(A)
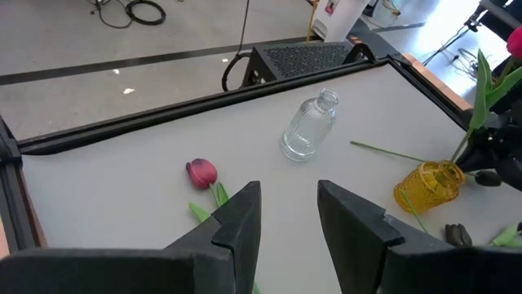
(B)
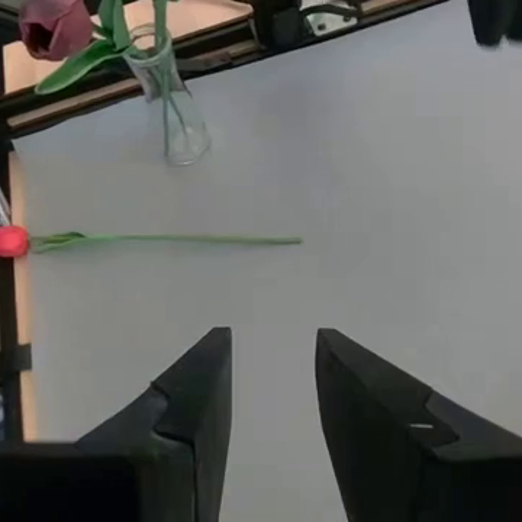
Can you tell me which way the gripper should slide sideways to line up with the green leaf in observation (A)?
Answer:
right
